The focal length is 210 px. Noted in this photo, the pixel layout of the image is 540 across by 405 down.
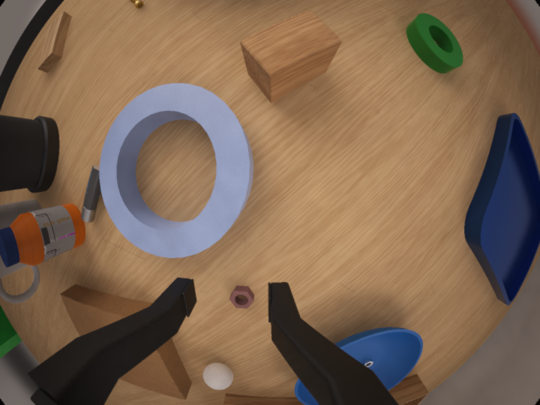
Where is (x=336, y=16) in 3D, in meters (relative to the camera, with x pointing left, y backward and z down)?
(-0.056, -0.120, -0.158)

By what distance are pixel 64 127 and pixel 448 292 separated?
17.85 inches

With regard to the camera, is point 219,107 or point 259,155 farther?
point 259,155

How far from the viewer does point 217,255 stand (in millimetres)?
147

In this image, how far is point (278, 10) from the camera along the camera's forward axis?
12.0 cm

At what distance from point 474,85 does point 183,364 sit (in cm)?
45.0

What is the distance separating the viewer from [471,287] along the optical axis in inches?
6.02

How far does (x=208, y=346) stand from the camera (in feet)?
0.53

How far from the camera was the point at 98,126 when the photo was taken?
0.13 metres

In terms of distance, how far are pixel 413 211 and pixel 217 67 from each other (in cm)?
19.0

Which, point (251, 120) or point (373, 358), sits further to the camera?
point (373, 358)

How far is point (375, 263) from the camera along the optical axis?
0.483ft

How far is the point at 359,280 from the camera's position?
14.9 centimetres

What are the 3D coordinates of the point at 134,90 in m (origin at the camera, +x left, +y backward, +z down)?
(0.113, -0.130, -0.094)

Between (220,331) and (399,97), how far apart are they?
25.1 centimetres

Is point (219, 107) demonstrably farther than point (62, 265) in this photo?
No

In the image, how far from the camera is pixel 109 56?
12.4cm

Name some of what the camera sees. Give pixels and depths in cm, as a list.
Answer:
- block [289,54]: 8.7 cm
- battery [91,196]: 13.0 cm
- ball [217,376]: 14.0 cm
- nut [239,301]: 14.8 cm
- bottle [51,235]: 10.2 cm
- bowl [383,354]: 15.8 cm
